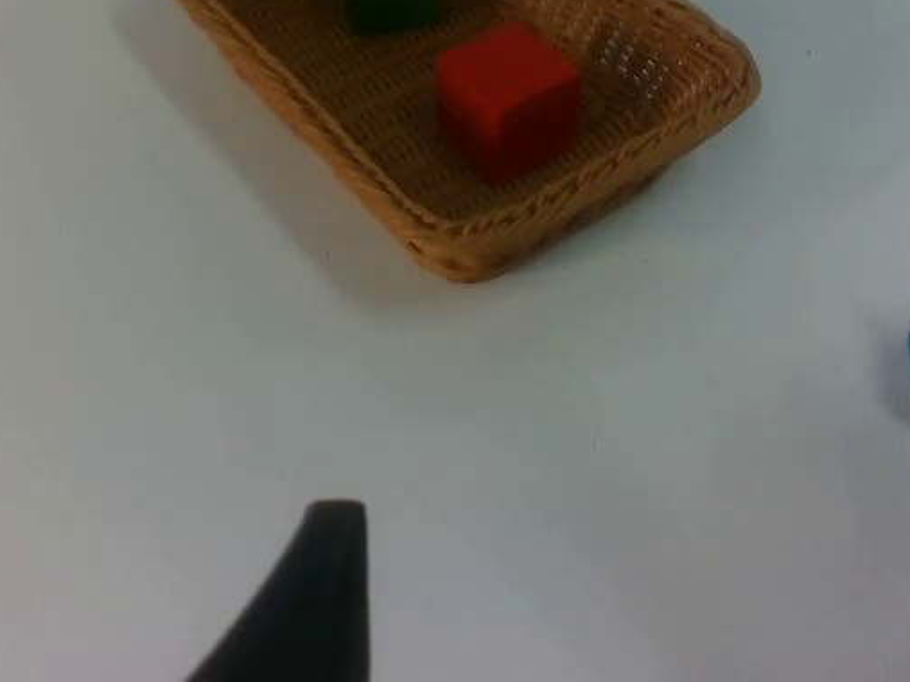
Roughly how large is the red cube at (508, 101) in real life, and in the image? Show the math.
Actual span ≈ 7.2 cm
Edges: (443, 131), (577, 70)
Span in pixels = √((577 - 443)² + (131 - 70)²) = 147 px
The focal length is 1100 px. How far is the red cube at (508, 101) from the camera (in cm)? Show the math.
Depth = focal length · actual span / span in pixels = 1100 · 7.2 / 147 = 53.9 cm
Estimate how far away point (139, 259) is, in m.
0.521
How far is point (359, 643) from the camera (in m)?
0.102
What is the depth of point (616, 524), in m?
0.430
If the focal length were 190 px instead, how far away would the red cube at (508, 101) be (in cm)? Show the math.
Depth = focal length · actual span / span in pixels = 190 · 7.2 / 147 = 9.3 cm
